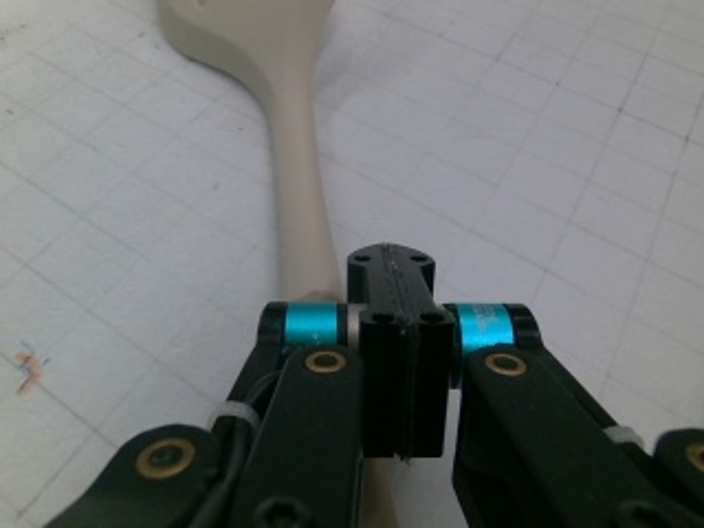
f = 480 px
Tell which is farther away: the spot at <249, 434> or the handle located at <300, 210>.
=> The handle located at <300, 210>.
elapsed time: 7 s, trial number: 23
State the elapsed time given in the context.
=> 7 s
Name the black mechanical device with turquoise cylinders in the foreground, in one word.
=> Gripper
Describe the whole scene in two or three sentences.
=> A black robotic gripper with turquoise cylindrical parts and brass-coloured rings is in the foreground, with its jaws together. Behind it, a beige utensil with a long handle and a wider end lies on a white surface marked with a grid of thin lines. A small orange and blue mark is on the surface at the left.
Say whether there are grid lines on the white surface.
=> Yes, there are grid lines.
